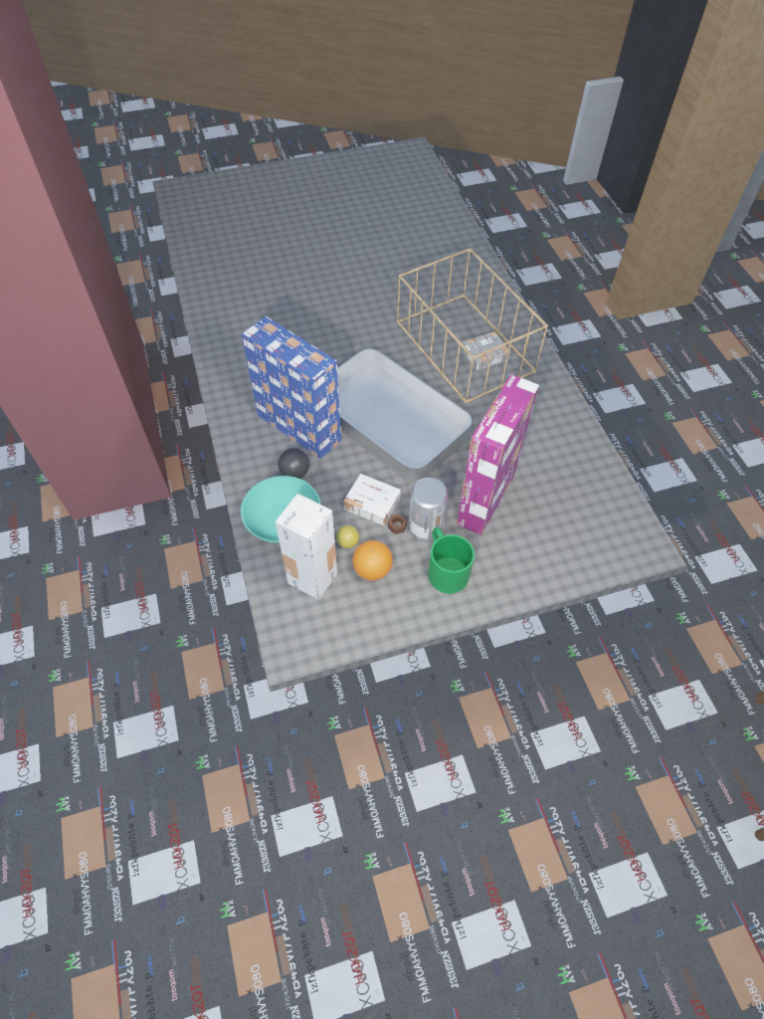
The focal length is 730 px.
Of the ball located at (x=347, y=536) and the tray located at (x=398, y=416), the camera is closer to the ball.
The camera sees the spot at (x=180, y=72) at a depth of 12.3 feet.
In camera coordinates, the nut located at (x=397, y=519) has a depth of 4.6 feet.
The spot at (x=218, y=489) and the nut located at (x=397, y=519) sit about 4.2 feet from each other.
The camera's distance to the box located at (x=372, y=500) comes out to 4.6 feet.
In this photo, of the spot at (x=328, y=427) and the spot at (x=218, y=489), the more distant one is the spot at (x=218, y=489).
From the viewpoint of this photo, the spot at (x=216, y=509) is 8.1 feet away.
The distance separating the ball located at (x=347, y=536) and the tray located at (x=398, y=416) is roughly 1.1 feet.
